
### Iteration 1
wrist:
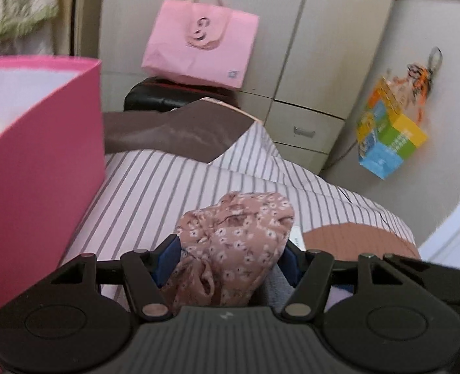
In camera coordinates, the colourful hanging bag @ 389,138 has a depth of 51.7 cm.
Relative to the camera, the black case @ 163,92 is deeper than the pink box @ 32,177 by 58.2 cm.

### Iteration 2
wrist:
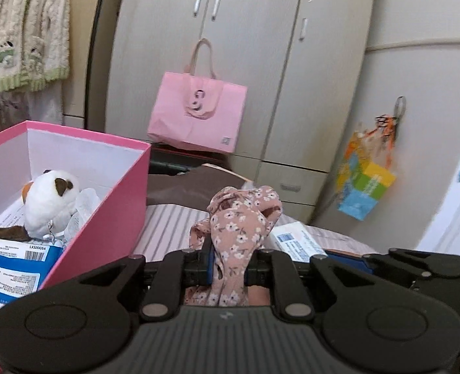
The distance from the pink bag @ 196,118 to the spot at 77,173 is 59.5 cm.
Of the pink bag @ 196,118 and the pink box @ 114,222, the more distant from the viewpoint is the pink bag.
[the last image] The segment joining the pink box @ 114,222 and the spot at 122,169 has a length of 11.0 cm.
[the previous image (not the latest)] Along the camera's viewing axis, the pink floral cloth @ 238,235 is 12.6 cm out.
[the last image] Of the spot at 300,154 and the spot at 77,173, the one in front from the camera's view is the spot at 77,173.
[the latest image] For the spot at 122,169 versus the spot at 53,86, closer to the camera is the spot at 122,169.
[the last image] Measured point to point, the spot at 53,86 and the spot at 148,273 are 119.9 cm apart.
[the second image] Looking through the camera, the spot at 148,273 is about 8.8 cm away.
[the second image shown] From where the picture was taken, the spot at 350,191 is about 69.5 cm away.
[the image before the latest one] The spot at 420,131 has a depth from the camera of 45.4 cm.
